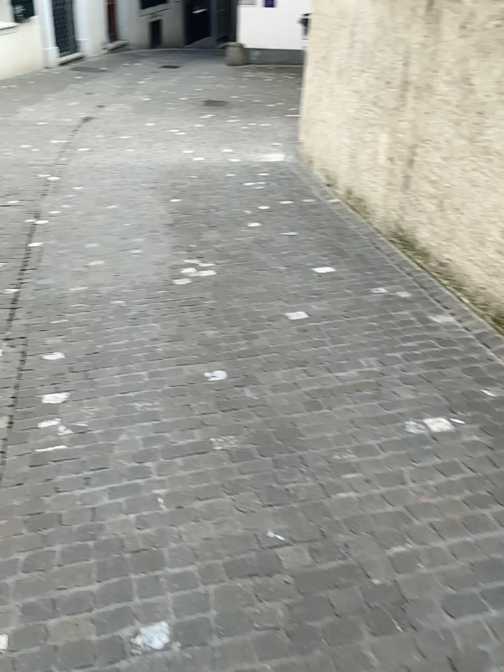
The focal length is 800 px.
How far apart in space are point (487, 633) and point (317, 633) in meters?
0.43

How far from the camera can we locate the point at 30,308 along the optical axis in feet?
15.1

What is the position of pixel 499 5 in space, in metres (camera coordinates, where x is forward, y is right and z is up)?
(3.91, 1.23, 1.65)

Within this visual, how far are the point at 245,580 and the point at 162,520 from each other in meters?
0.42

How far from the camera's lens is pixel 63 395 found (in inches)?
140

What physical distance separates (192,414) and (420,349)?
1.21 meters

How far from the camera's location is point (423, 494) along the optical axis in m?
2.66

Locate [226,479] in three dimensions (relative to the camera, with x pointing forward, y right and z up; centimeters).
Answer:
(282, -9, -50)

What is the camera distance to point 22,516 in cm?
266

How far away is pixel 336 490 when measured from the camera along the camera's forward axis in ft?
8.92

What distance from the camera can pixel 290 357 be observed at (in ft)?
12.6

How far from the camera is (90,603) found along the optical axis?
2.24 metres

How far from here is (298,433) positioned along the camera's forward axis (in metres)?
3.12

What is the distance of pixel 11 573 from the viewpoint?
7.82 feet

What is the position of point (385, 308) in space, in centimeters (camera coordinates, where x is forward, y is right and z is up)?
(441, 74, 15)

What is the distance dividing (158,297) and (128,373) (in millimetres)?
1029
